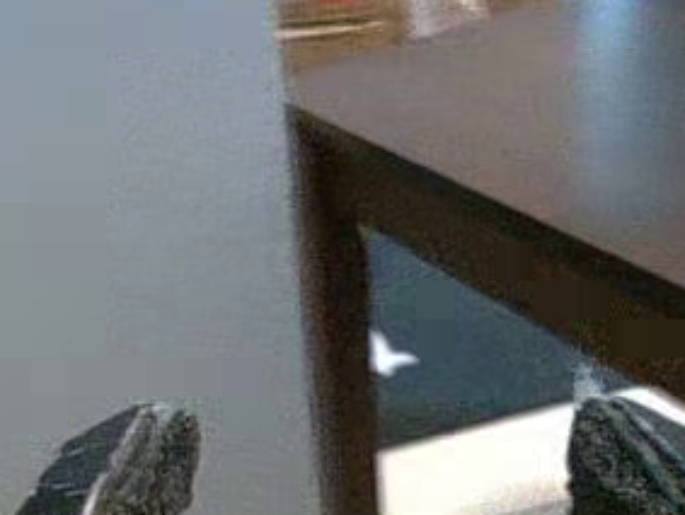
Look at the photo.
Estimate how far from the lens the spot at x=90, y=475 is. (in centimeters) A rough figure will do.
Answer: Its depth is about 9 cm.
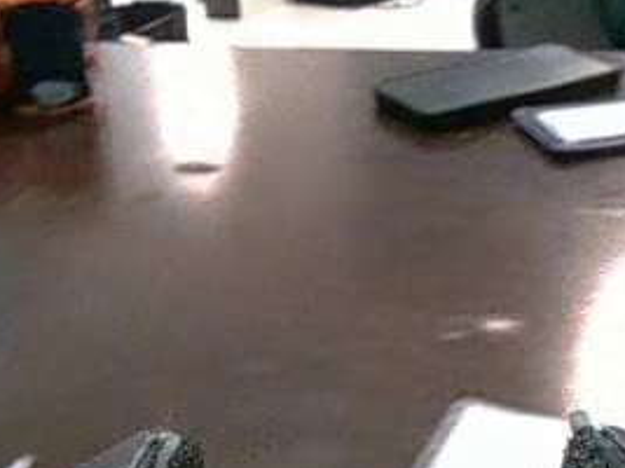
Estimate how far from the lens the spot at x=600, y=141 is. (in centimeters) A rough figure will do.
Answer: Its depth is about 56 cm.
